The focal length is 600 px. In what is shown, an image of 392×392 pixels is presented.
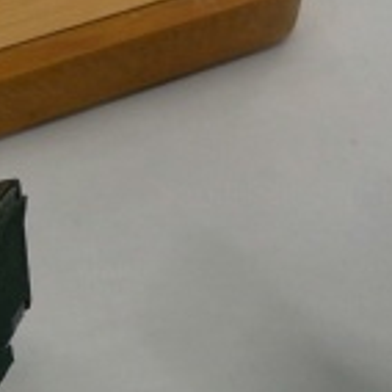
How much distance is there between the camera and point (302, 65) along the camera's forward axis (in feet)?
0.560

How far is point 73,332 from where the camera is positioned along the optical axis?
132 millimetres

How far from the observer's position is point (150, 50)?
15.2 cm

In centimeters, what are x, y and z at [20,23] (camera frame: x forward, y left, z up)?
(14.8, 4.4, 4.3)

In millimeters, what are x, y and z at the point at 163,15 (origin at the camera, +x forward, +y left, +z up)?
(150, 8, 46)

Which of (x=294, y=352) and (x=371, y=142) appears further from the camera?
(x=371, y=142)

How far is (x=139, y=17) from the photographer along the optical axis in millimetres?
149

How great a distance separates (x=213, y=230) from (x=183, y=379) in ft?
0.117

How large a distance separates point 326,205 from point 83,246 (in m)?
0.060

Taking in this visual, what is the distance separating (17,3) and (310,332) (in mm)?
108

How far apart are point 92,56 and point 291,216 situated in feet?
0.204

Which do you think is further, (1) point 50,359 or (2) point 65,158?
(2) point 65,158

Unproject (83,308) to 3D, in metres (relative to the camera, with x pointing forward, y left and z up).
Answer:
(0.135, 0.025, -0.025)

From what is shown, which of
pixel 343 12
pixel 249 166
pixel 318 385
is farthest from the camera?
pixel 343 12

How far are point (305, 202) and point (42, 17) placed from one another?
0.080 m

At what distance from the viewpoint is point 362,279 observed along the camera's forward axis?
0.139 meters

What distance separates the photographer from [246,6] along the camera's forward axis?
0.153m

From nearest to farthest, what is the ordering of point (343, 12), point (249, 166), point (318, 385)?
point (318, 385) < point (249, 166) < point (343, 12)

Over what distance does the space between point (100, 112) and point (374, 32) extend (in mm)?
85

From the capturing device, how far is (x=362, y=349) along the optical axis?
13.2 centimetres

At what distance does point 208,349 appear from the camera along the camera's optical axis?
0.131 m

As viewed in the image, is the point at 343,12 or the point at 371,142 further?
the point at 343,12

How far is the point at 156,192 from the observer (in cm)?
15.0
